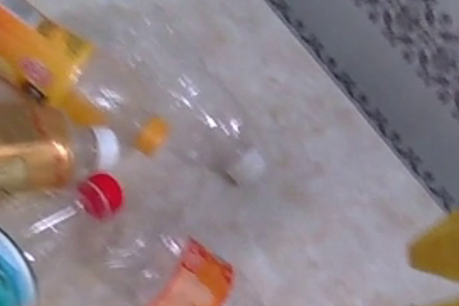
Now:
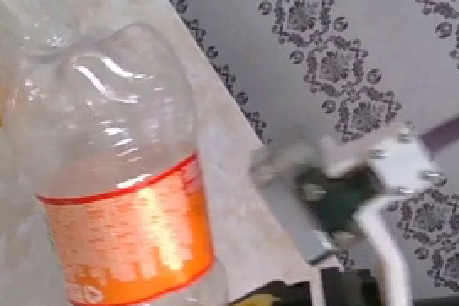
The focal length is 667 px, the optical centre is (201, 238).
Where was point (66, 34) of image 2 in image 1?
[196, 77]
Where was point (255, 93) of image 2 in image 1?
[373, 94]
